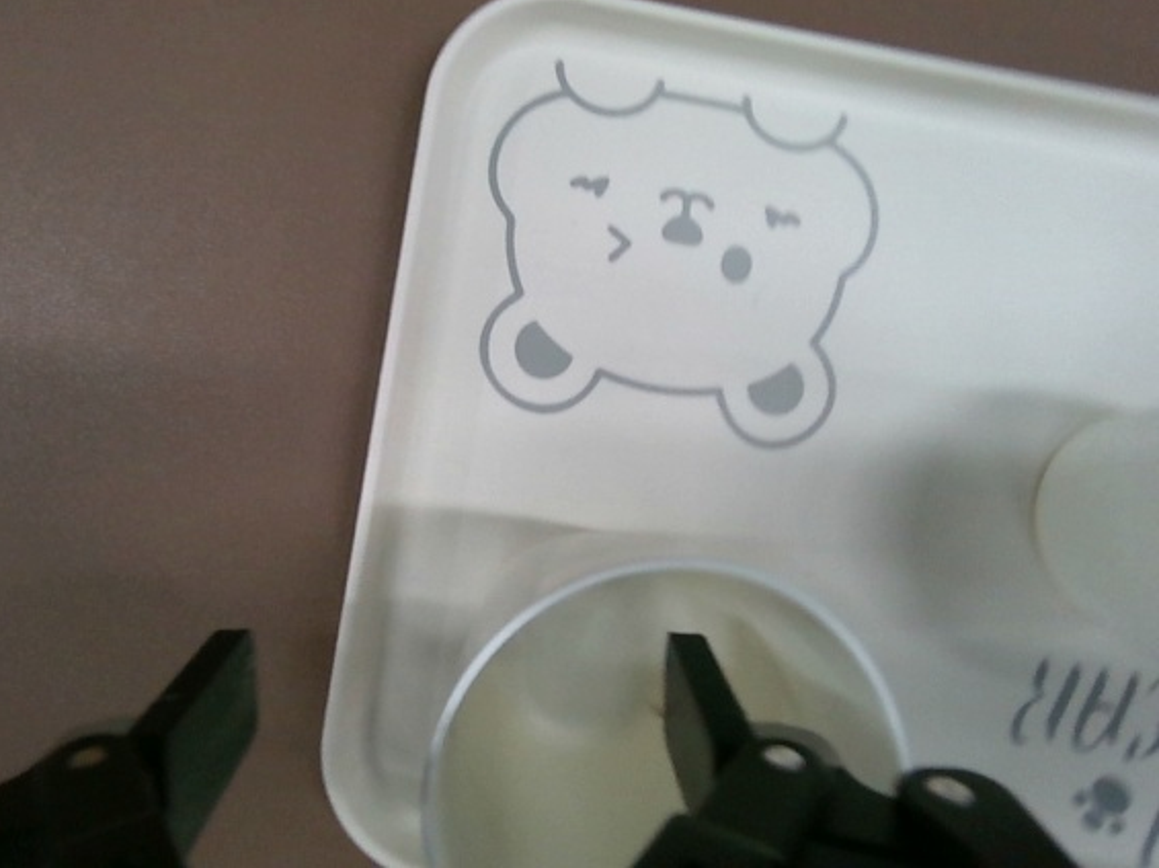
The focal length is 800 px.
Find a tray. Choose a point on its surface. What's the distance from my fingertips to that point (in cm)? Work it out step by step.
Where the fingertips would meet: pixel (459, 685), depth ~ 16.4 cm
Tray: pixel (760, 298), depth ~ 20.8 cm
Ahead = object depth - fingertip depth = 20.8 - 16.4 = 4.4 cm
Right of the fingertips ~ 7.6 cm
Down from the fingertips ~ -8.5 cm
Total distance = sqrt(ahead**2 + right**2 + down**2) = sqrt(4.4**2 + 7.6**2 + (-8.5)**2) = 12.2 cm
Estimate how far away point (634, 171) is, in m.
0.206
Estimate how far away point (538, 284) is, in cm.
20.4
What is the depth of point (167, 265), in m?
0.202
